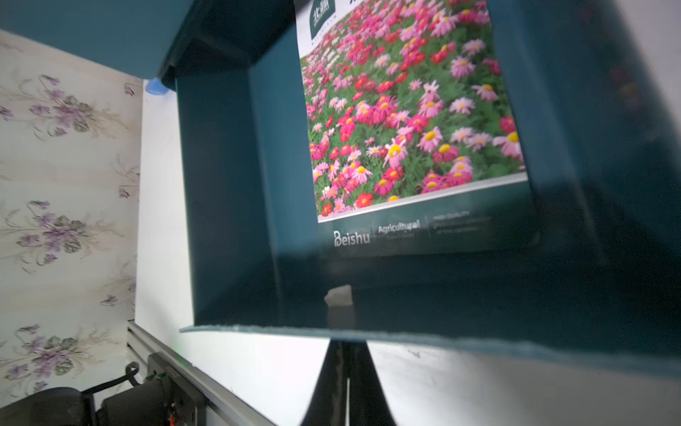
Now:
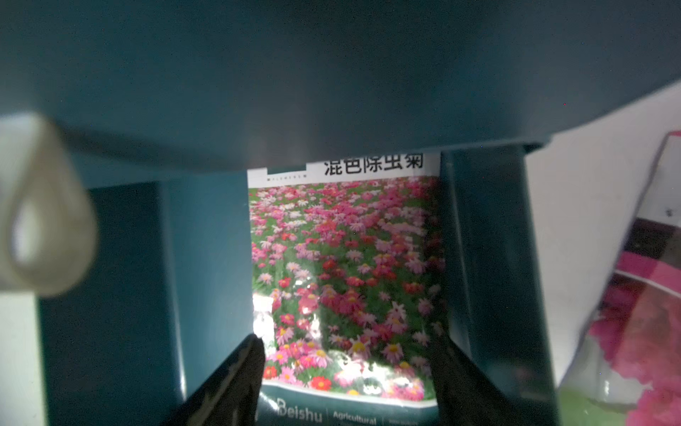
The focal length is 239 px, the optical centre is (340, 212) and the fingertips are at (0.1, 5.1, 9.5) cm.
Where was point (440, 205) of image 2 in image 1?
out of view
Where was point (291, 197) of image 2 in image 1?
[327, 43]
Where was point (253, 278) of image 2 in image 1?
[309, 132]
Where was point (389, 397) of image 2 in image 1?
[431, 190]
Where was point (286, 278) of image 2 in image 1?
[330, 116]
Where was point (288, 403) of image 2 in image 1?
[342, 233]
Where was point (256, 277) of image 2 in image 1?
[311, 129]
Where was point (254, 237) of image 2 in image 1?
[307, 97]
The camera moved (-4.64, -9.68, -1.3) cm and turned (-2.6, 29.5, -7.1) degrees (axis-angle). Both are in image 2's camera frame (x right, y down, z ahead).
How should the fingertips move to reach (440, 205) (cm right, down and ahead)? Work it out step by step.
In image 1: out of view, so can't triangulate
Depth ~ 12.9 cm
Right of the camera = (x - centre x) * depth / focal length = (440 - 340) * 12.9 / 239 = 5.4 cm
Down from the camera = (y - centre y) * depth / focal length = (205 - 212) * 12.9 / 239 = -0.4 cm
From the fingertips = (right, down, depth) - fingertips = (5.4, -0.4, 12.9) - (0.1, 5.1, 9.5) = (5.3, -5.5, 3.4) cm
Would closing now pinch that exact spot? no
